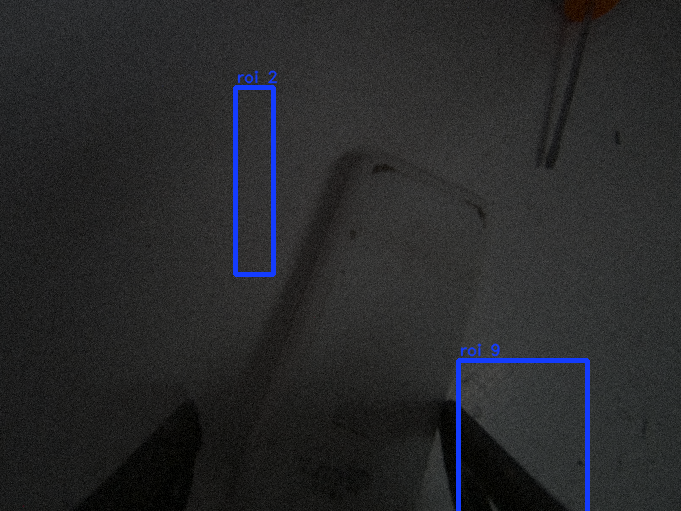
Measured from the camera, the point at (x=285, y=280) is 104 mm away.
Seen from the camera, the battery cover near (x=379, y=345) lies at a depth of 93 mm.
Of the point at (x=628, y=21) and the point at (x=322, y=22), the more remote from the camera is the point at (x=628, y=21).
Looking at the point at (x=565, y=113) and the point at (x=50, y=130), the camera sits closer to the point at (x=50, y=130).
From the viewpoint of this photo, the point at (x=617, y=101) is 138 mm away.
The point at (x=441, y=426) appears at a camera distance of 99 mm.
